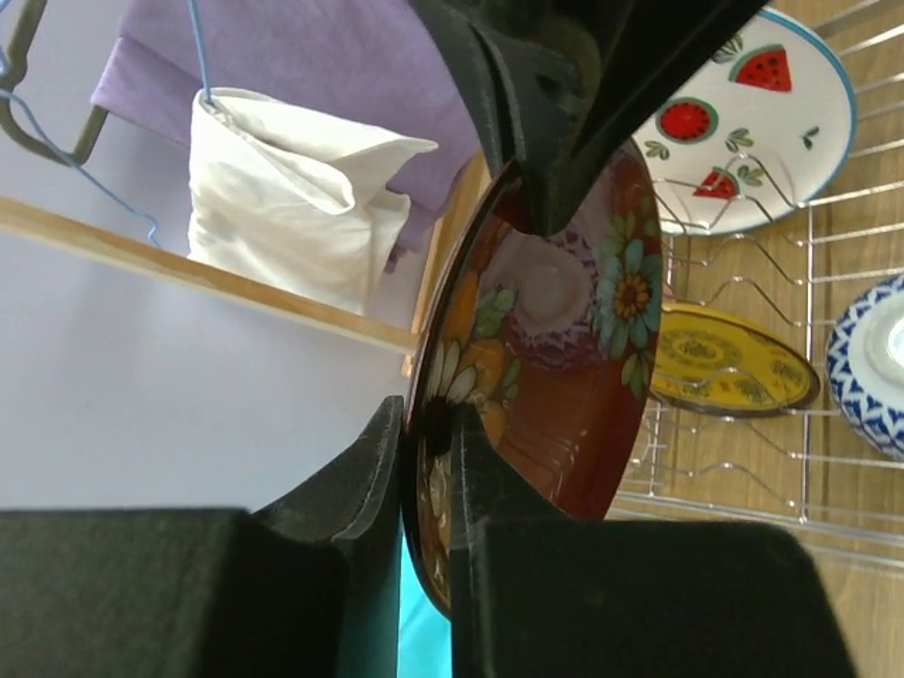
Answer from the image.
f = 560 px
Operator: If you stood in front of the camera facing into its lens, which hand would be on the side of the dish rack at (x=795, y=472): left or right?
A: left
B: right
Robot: A
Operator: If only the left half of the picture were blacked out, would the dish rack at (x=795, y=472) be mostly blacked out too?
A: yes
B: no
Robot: B
